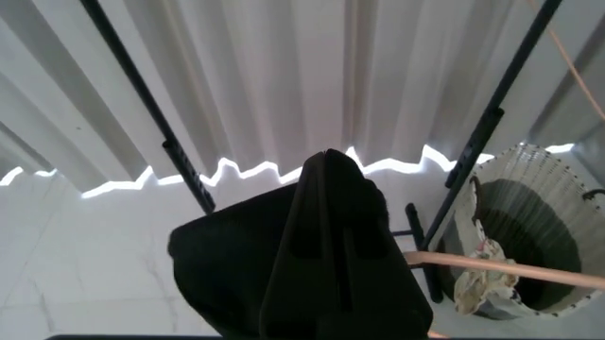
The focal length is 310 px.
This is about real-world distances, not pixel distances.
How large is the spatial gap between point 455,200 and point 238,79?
2.669ft

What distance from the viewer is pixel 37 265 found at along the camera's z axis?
129.3 centimetres

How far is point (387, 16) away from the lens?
0.88m

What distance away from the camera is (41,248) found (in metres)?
1.34

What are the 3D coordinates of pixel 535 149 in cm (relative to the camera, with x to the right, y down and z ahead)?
(74.5, -7.0, 95.3)

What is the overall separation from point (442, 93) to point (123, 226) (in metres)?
1.43

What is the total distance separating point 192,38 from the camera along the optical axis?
0.92m

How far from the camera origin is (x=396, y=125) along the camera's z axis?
1240 mm

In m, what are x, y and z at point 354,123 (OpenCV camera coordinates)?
(0.223, -0.196, 1.237)

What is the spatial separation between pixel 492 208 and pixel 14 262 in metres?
1.97

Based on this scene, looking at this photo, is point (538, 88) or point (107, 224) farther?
point (107, 224)

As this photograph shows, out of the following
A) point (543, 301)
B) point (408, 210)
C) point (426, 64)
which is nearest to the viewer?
point (543, 301)

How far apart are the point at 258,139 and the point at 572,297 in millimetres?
1089

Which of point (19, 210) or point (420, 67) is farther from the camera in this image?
point (19, 210)

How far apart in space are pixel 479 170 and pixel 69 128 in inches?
56.64

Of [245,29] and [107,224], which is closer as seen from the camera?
[245,29]

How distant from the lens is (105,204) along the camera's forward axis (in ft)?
4.69

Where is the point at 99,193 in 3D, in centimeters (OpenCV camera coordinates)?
(-95.2, 10.2, 146.4)

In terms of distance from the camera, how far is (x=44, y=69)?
3.095 feet

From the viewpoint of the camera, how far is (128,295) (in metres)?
1.20

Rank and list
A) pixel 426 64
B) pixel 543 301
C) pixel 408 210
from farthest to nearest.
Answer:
1. pixel 408 210
2. pixel 426 64
3. pixel 543 301

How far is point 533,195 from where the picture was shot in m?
1.01

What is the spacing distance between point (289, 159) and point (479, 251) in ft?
2.72
